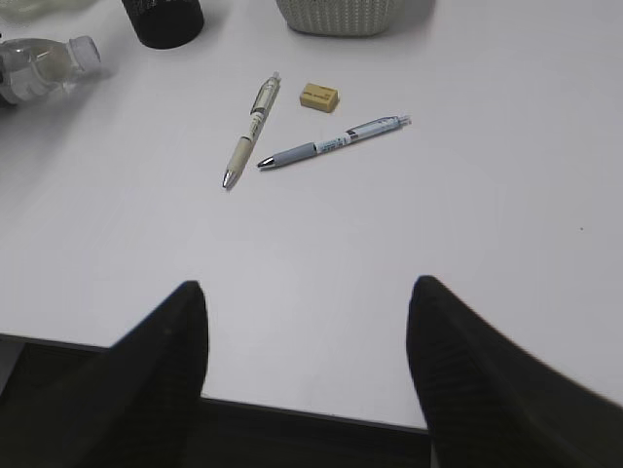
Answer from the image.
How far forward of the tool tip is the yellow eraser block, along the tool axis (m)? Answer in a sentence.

Looking down the gripper's axis, the fingertips are behind the yellow eraser block by 0.353 m.

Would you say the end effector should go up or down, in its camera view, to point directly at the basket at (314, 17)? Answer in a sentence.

In the wrist camera frame, the gripper points at the basket by going up.

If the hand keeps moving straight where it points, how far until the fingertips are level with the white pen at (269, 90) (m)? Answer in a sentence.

The white pen at (269, 90) lies ahead of the gripper tips, along the gripper axis, by 0.376 m.

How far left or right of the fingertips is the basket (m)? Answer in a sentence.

Measured left/right from the fingertips, the basket sits 0.015 m right.

